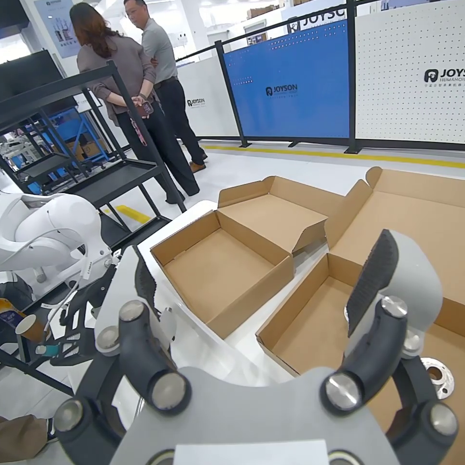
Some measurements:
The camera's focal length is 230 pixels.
**Is the left half of the image free of the paper cup?**
no

**To keep a napkin apart from the bottle located at (6, 311), which side of the photo, right or left, should it be placed on?**
right

**If the camera panned left, would the bottle located at (6, 311)'s distance from the centre of the view grow?**
no

**With sorted(objs, key=lambda o: o.x), would the paper cup appear before or after a detection at the image's centre column?**
before

